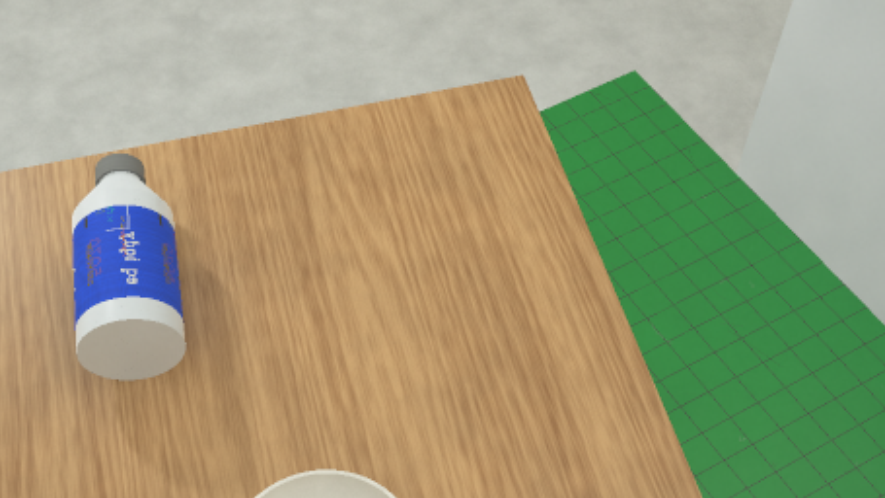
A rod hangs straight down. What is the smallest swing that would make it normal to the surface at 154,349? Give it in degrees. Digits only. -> 90
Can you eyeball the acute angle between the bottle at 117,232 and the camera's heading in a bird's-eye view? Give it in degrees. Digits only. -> 12
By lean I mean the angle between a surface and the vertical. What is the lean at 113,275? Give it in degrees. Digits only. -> 87
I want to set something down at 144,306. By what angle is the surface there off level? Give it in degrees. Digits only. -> 27
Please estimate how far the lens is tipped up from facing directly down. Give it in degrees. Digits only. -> 38
